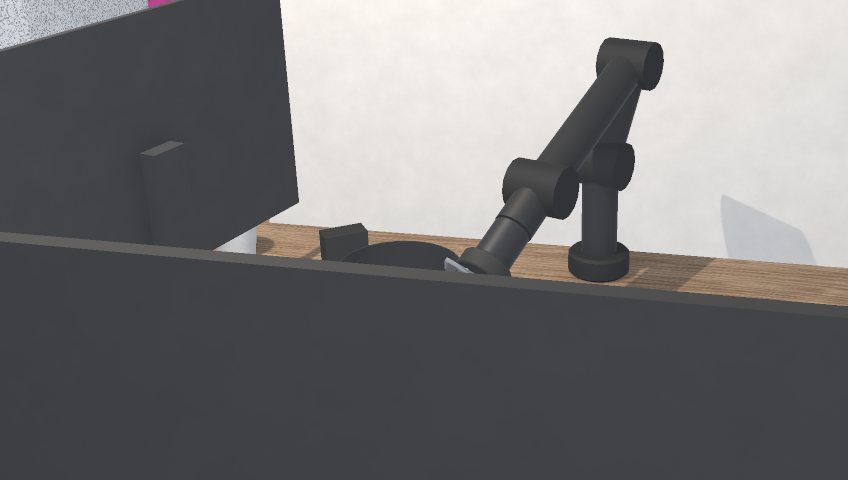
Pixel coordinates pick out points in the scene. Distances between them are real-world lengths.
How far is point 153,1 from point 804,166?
2755 mm

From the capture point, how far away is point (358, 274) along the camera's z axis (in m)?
0.923

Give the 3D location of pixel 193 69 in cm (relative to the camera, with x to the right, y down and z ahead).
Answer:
(-30.2, -22.4, 144.9)

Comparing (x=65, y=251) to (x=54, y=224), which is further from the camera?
(x=54, y=224)

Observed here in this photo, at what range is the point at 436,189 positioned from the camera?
6.672ft

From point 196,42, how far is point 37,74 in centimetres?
26.0

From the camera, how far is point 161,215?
4.626 feet

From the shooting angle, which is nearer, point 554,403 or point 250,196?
point 554,403

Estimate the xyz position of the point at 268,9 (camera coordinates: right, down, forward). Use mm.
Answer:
(-219, -325, 1559)

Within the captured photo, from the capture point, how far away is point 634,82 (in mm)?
1570

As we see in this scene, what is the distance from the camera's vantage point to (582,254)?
164.0 cm

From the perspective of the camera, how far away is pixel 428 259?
1561 mm

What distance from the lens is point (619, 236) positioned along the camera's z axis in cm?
196.5

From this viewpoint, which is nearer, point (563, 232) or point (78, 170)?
point (78, 170)

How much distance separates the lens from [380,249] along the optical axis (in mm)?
1562

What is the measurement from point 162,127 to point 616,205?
653mm

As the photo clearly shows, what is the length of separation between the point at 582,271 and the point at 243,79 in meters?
0.563

